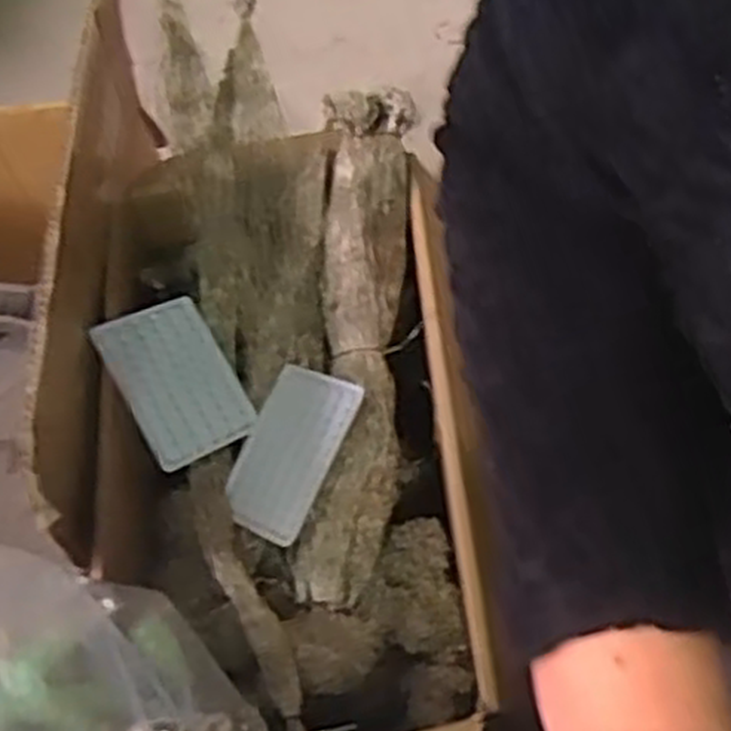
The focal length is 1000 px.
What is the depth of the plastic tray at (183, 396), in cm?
82.1
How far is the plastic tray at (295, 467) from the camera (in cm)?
80.0
